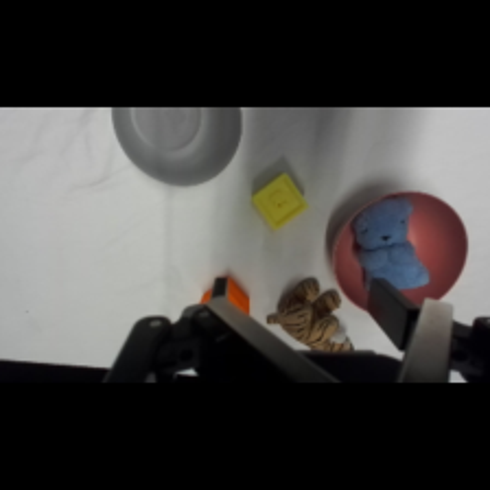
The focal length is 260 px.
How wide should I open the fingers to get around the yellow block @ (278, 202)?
About 5.5 centimetres across.

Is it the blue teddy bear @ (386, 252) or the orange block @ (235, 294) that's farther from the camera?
My answer is the orange block.

